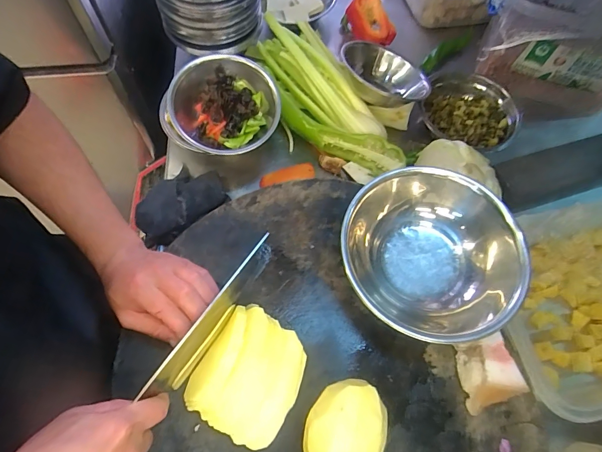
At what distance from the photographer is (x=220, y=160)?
2.027ft

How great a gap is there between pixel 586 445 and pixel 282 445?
0.353 m

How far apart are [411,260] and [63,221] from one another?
375 millimetres

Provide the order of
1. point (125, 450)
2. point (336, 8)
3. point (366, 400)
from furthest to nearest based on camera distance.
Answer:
point (336, 8) → point (366, 400) → point (125, 450)

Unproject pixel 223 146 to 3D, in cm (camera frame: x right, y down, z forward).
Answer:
(-10.9, -11.1, 51.7)

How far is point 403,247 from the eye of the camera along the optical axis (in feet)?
1.432

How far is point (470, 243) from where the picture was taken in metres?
0.384

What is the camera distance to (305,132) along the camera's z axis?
0.584 metres

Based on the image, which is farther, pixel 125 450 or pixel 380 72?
pixel 380 72

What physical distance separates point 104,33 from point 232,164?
0.268m

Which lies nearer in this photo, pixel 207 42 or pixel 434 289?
pixel 434 289

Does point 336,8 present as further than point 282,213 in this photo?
Yes

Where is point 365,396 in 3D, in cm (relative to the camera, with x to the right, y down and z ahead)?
(5.8, 15.4, 33.2)

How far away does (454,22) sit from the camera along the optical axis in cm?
75.7

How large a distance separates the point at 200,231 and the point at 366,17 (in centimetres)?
55.7

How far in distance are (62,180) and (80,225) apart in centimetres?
4.8

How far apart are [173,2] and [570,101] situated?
0.689 metres

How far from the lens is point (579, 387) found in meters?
0.471

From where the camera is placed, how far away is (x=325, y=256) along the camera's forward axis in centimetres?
44.1

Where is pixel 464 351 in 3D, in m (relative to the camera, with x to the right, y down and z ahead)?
(0.171, 0.131, 0.384)

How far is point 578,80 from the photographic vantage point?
0.622 metres

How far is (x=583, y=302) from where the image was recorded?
19.85 inches

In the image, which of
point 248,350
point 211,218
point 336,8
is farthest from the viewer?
point 336,8
